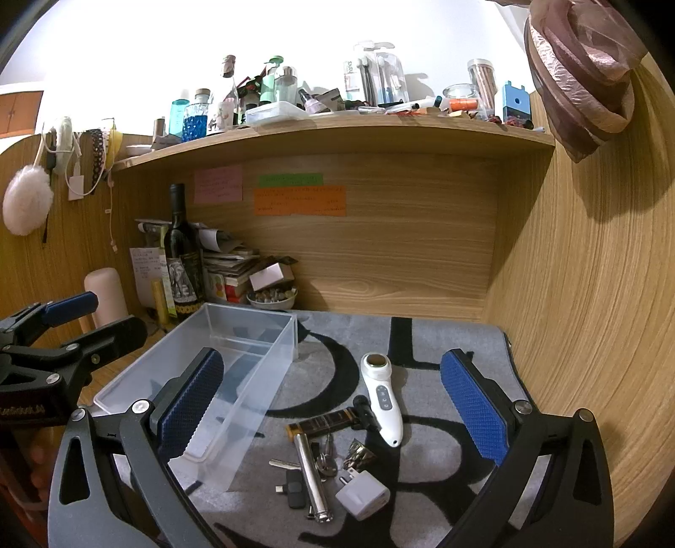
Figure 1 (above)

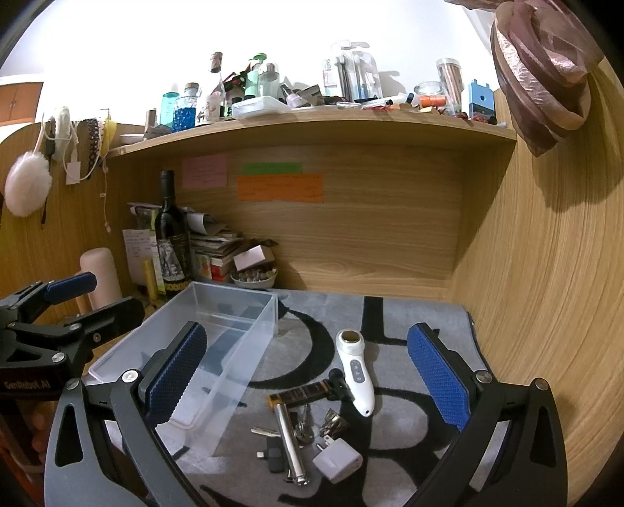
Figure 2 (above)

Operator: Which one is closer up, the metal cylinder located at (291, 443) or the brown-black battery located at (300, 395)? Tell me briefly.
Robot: The metal cylinder is closest.
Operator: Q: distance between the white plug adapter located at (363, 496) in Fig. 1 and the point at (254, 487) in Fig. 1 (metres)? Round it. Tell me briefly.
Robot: I'd say 0.11 metres.
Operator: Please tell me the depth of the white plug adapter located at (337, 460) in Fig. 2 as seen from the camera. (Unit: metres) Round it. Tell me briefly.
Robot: Close to 0.16 metres.
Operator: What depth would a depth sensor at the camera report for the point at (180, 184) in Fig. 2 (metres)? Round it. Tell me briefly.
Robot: Around 0.59 metres.
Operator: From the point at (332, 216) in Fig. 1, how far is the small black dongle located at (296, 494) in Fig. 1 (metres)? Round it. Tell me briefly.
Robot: About 0.49 metres.
